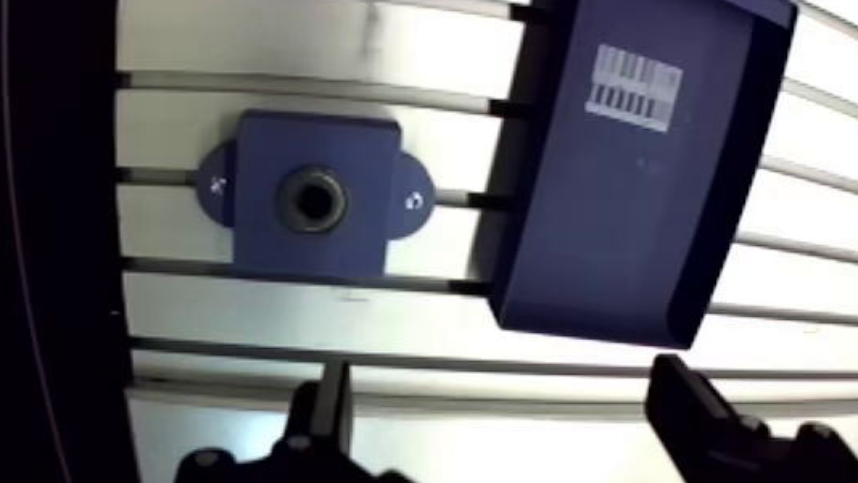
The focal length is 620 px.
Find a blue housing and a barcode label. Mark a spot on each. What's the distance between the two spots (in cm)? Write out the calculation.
Blue housing: at (358, 153), depth ≈ 27.5 cm
Barcode label: at (636, 86), depth ≈ 28.5 cm
Offset across the image ≈ 14.7 cm
Depth offset = 28.5 − 27.5 = 1.0 cm
Distance = √(offset across the image² + depth offset²) = √(14.7² + 1.0²) = 14.7 cm
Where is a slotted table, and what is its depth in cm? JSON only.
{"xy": [280, 324], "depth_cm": 33.9}
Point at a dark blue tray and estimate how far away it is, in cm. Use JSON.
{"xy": [602, 219], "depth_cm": 32.0}
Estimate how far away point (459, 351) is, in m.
0.356
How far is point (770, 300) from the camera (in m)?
0.360
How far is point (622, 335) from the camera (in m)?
0.331
